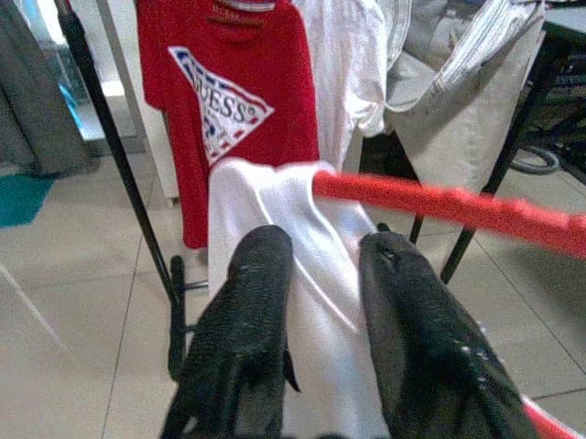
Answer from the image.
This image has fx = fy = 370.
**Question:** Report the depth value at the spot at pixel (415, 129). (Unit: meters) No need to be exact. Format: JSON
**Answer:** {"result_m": 0.78}

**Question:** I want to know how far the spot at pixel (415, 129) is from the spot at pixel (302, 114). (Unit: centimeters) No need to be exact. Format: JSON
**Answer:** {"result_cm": 33}

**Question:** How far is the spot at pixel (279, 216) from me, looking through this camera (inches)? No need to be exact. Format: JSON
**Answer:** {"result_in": 4}

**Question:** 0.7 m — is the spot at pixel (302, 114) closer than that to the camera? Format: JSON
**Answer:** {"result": true}

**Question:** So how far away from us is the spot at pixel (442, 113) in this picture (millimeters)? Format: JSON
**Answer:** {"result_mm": 738}

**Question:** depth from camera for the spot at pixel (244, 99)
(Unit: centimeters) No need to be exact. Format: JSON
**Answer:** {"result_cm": 61}

